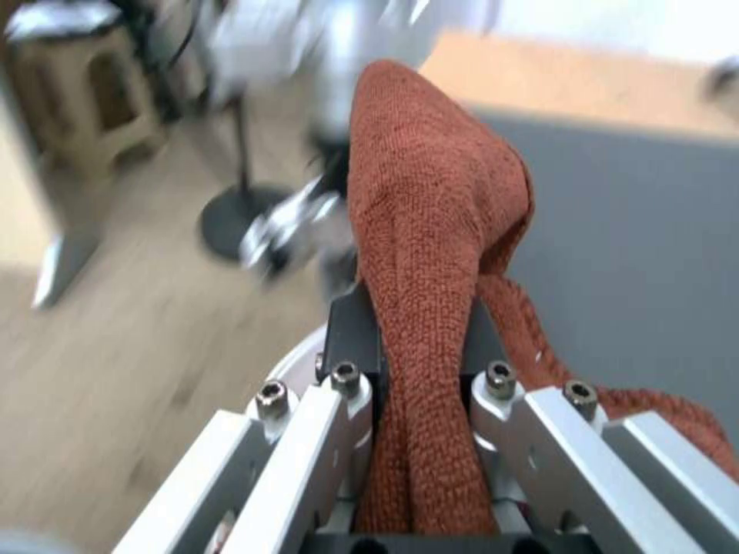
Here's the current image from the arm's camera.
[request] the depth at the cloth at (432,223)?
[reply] I'd say 11.1 centimeters.
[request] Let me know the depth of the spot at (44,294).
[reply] Estimated at 122.2 centimeters.
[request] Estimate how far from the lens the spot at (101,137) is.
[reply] It's about 158.4 centimeters away.
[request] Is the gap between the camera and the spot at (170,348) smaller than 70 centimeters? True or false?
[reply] False
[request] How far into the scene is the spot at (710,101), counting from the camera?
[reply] Estimated at 47.4 centimeters.
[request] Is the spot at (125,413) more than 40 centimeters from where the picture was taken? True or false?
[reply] True
